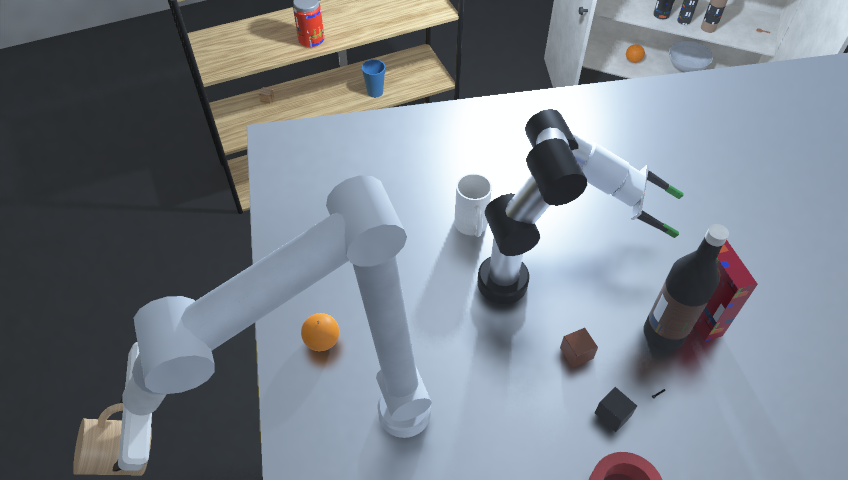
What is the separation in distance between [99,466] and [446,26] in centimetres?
272.9

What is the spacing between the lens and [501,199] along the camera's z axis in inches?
48.02

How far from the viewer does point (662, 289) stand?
121.4cm

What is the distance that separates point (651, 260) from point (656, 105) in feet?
1.503

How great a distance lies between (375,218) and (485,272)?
2.098ft

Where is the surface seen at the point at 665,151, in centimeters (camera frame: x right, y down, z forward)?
(53.7, -19.7, 159.2)

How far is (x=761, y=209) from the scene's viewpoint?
4.893 feet

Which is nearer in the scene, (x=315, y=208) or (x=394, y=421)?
(x=394, y=421)

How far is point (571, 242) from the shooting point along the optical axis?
1438 mm

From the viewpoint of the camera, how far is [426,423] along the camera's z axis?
1.190 meters

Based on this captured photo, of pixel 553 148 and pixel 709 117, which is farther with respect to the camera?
pixel 709 117

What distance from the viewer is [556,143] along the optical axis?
1137 millimetres

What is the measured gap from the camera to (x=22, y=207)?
261.6 centimetres

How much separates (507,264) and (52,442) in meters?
1.568

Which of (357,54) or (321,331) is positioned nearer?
(321,331)

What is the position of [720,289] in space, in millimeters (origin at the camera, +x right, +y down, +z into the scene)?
(503, 84, 1213)

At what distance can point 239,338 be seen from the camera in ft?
7.517
